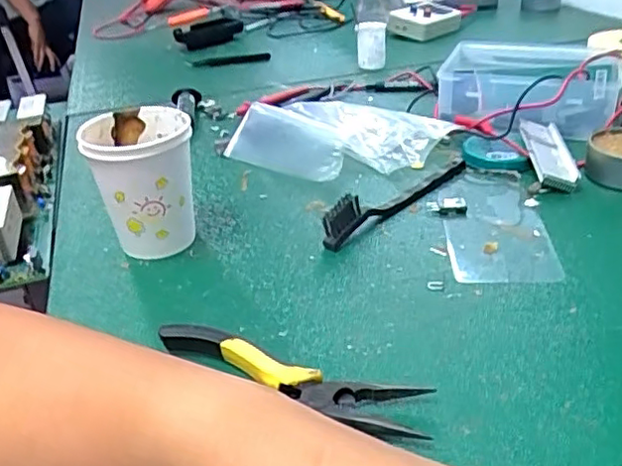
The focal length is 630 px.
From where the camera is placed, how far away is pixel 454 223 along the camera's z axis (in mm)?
469

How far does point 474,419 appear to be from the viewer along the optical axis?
1.011 feet

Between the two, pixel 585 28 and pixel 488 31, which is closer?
pixel 585 28

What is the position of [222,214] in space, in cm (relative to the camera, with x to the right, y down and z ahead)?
(-6.9, -1.4, 50.0)

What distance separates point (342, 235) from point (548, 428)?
0.626ft

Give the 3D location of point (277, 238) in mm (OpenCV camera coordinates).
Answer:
(-25, 4, 472)

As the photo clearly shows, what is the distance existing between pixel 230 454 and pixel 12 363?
11.7cm

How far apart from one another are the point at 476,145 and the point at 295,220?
188 millimetres

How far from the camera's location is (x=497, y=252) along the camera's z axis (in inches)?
16.96

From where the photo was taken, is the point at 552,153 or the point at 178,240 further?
the point at 552,153

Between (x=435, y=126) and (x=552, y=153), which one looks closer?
(x=552, y=153)

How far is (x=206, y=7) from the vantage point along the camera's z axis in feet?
3.798

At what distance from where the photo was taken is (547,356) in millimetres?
336

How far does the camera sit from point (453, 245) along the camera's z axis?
17.35 inches

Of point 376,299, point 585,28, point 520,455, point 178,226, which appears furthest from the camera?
point 585,28

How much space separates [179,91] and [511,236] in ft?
1.392

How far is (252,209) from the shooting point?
1.667 feet

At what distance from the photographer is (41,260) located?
18.05 inches

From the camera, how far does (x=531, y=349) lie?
1.124ft

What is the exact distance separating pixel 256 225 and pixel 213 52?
532mm

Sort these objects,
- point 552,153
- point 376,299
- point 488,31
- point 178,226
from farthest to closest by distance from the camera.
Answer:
point 488,31 > point 552,153 > point 178,226 > point 376,299

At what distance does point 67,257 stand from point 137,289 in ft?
0.240

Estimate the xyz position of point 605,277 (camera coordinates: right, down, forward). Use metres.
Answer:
(0.190, 0.028, 0.401)
